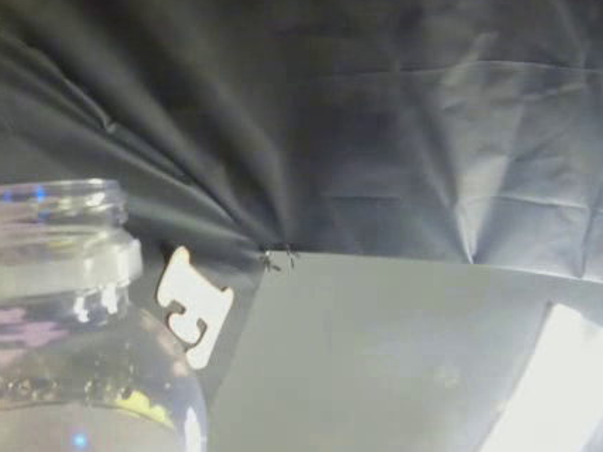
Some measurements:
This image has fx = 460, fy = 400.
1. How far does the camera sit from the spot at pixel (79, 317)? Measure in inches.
Its depth is about 2.7 in.
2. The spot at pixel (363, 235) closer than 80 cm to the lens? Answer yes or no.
no
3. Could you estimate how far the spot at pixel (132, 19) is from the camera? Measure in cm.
The depth is 72.7 cm.
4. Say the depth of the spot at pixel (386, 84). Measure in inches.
The camera is 33.9 in from the spot at pixel (386, 84).
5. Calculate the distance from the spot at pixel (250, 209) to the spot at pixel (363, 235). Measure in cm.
~35.5 cm
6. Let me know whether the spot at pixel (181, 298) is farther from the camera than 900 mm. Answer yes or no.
yes
